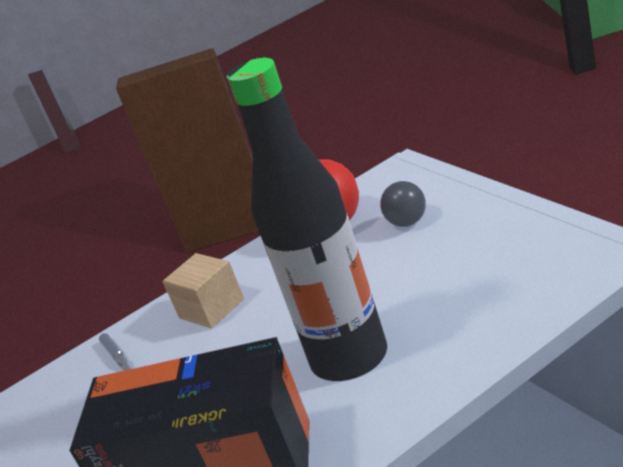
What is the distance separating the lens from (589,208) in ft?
7.912

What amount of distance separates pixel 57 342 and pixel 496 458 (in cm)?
198.4

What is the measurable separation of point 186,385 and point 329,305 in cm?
11.1

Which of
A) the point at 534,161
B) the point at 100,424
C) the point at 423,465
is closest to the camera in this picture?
the point at 100,424

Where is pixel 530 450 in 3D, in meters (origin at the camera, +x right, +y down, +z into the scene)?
(0.202, 0.201, 0.838)

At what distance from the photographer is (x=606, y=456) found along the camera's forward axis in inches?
31.78

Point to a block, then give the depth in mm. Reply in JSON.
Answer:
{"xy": [203, 290], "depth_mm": 732}

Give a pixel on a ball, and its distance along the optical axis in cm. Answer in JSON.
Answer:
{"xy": [402, 203], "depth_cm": 76.7}

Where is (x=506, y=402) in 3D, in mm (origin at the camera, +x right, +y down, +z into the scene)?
(193, 167, 898)

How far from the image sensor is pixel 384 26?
402.5 cm

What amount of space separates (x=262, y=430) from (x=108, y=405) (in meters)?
0.105

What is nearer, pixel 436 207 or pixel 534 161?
pixel 436 207

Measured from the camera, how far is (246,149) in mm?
2671

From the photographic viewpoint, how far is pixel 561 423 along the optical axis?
0.854 metres

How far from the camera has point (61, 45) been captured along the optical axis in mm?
3915

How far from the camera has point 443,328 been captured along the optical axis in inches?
26.09

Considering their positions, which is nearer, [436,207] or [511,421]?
[436,207]

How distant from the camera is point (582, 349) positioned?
0.804 metres

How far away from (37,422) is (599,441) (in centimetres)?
49.1
